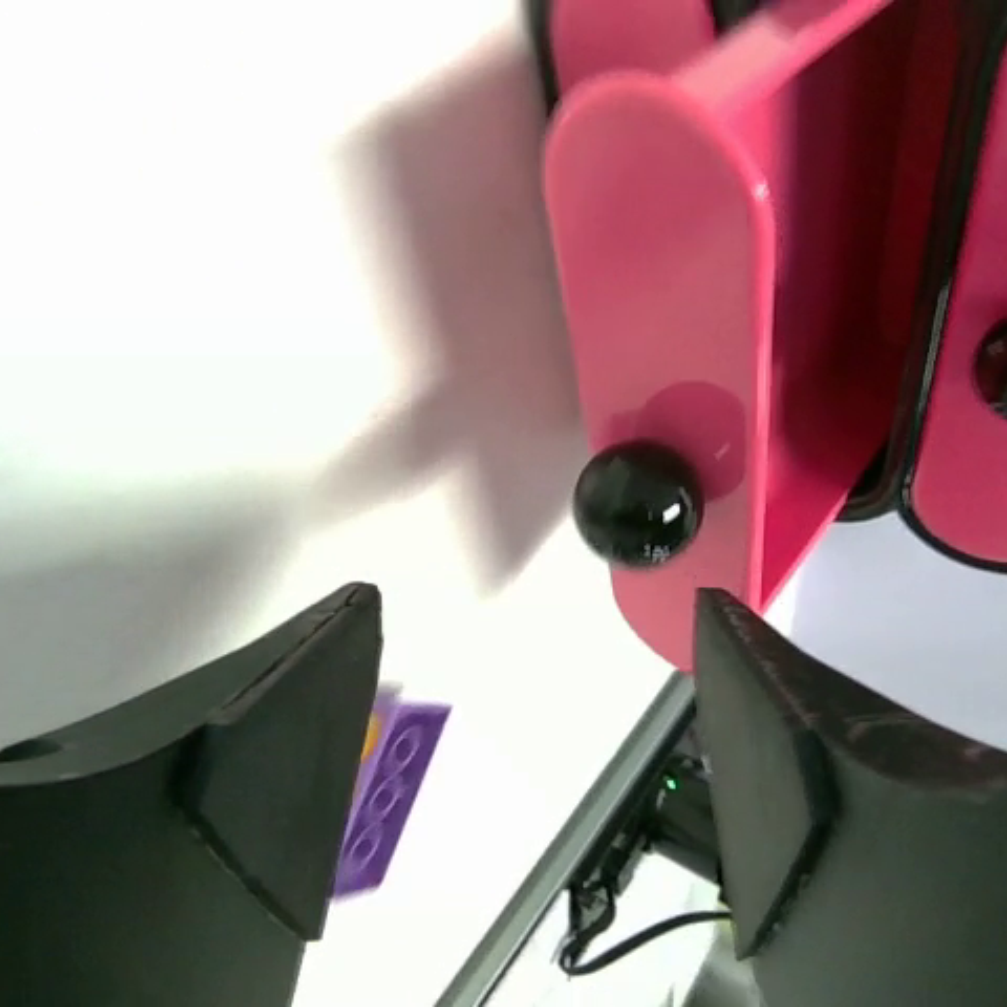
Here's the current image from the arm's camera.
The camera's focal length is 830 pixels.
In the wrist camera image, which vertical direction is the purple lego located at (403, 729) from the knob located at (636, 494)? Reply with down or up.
down
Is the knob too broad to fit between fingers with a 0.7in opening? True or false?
true
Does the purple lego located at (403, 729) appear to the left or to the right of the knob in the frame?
left
